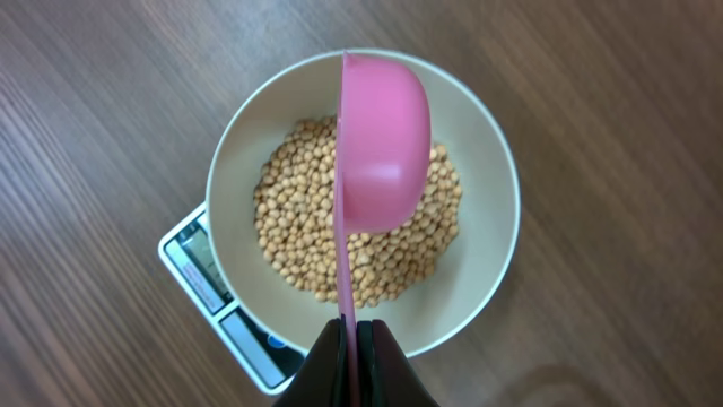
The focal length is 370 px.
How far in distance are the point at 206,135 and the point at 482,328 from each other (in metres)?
0.275

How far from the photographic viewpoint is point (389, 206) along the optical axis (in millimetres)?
126

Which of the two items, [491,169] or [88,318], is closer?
[491,169]

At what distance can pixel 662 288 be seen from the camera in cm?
29.2

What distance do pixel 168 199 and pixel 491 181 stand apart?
24.9 cm

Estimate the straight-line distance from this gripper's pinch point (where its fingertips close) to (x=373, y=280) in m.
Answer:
0.148

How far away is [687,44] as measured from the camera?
296mm

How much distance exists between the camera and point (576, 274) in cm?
29.3

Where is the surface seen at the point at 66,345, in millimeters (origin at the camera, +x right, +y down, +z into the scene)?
(-241, 118, 299)

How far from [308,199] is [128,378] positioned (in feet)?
0.727

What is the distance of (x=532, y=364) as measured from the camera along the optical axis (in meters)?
0.292

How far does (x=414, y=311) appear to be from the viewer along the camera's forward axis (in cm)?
22.9

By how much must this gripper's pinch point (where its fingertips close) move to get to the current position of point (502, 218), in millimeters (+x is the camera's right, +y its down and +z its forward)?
(80, -26, 107)

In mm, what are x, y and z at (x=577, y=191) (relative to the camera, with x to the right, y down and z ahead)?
(178, -9, 295)

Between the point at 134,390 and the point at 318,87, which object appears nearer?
the point at 318,87

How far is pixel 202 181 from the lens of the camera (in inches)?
11.81

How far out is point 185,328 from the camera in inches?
11.72

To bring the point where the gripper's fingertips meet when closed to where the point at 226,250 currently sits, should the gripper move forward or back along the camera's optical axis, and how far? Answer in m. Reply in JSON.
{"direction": "forward", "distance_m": 0.108}

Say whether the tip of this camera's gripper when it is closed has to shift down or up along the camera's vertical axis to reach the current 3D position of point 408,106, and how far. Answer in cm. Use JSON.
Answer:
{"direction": "up", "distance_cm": 6.6}

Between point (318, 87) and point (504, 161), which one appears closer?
point (504, 161)

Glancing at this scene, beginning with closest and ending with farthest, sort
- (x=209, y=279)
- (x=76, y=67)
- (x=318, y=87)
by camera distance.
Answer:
(x=318, y=87)
(x=209, y=279)
(x=76, y=67)

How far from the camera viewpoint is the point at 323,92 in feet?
0.728

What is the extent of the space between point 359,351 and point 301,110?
0.589 feet

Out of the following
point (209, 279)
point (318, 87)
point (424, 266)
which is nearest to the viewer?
point (318, 87)

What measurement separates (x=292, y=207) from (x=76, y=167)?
0.205m

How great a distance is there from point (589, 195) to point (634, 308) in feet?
0.320

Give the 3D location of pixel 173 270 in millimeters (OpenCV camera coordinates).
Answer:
(-144, 53, 284)
